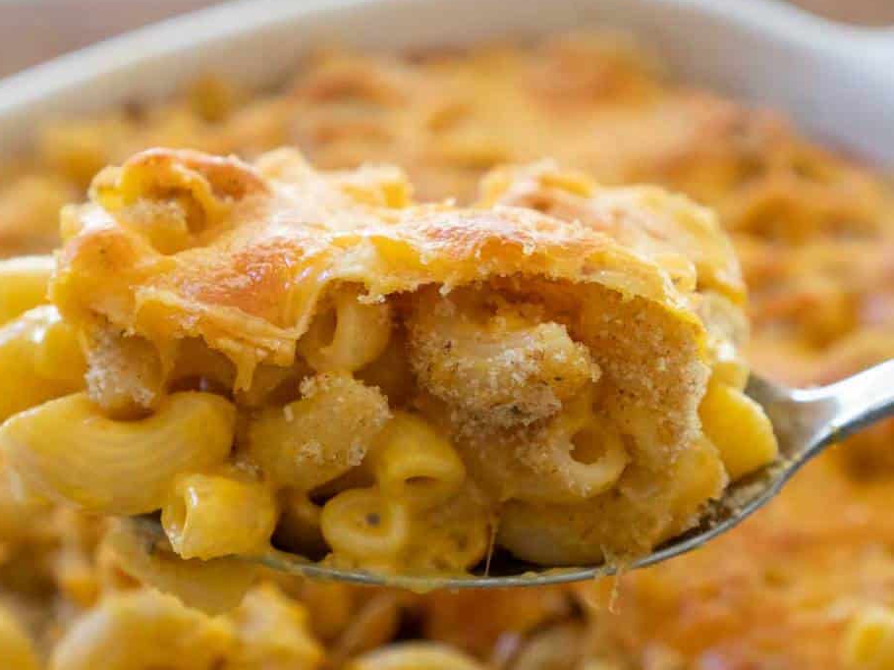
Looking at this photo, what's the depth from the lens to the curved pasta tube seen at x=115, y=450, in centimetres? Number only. 33.3
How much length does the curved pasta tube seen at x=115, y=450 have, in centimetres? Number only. 2.6
